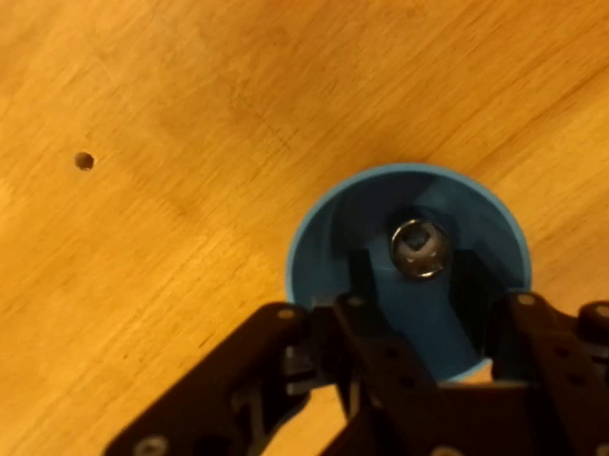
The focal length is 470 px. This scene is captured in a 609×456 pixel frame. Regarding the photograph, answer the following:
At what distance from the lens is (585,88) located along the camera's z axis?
20.0 centimetres

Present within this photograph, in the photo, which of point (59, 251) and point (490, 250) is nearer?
point (490, 250)

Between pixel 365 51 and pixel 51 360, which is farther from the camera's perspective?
pixel 51 360

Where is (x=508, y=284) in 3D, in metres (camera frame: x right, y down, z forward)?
(0.071, 0.020, 0.158)

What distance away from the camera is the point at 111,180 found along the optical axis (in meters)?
0.243

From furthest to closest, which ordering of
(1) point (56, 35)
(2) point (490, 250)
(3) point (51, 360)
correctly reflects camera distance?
(3) point (51, 360) > (1) point (56, 35) > (2) point (490, 250)

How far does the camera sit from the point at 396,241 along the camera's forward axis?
21.4 centimetres

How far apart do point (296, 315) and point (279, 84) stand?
135 millimetres

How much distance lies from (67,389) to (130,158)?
0.147 meters

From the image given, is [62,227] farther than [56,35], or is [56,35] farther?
[62,227]

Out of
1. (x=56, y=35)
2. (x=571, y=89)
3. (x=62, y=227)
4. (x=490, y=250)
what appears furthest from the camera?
(x=62, y=227)

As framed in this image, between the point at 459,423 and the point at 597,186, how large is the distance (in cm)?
18.4

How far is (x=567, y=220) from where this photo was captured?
0.709ft

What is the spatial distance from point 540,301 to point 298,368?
0.225 feet

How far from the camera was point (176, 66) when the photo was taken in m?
0.223

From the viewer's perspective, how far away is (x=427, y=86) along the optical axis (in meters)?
0.209

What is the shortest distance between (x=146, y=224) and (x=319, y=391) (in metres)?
0.131

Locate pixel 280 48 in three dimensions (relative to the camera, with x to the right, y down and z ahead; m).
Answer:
(-0.011, -0.082, 0.214)

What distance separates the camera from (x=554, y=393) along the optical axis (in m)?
0.082

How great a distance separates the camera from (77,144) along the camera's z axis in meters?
0.241

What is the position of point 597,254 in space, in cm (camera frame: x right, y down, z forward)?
(14.3, 1.3, 21.8)

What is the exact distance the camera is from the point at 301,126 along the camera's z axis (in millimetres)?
222

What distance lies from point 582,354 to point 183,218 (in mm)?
194
